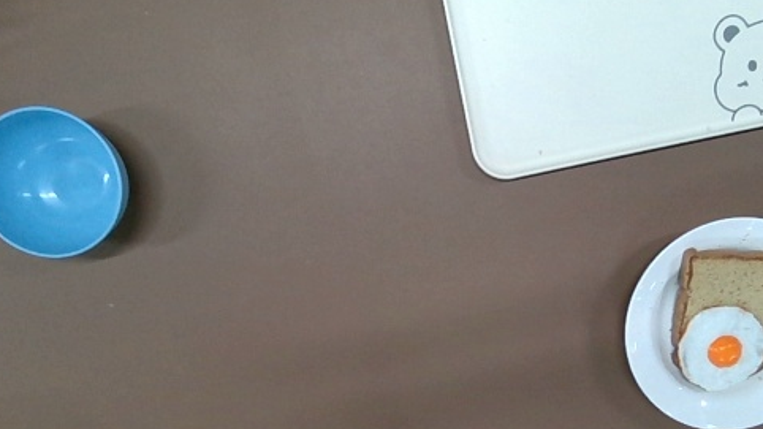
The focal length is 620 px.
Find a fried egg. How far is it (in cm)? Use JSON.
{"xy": [724, 344], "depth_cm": 61.5}
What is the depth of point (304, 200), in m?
0.609
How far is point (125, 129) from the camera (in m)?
0.591
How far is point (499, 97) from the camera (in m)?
0.595
